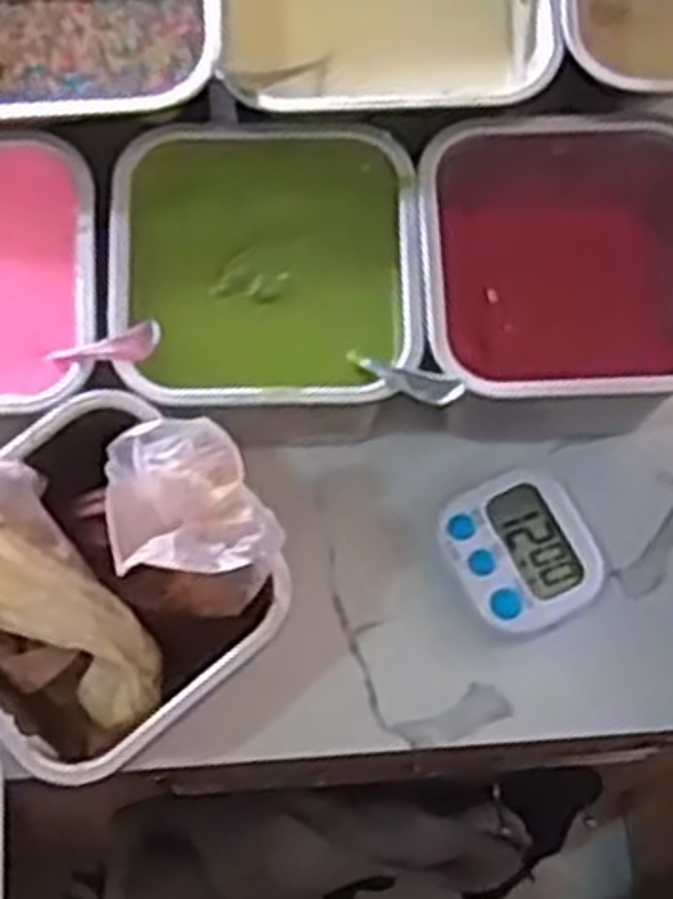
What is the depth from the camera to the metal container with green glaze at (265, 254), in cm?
53.4
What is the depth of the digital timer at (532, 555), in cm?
55.7
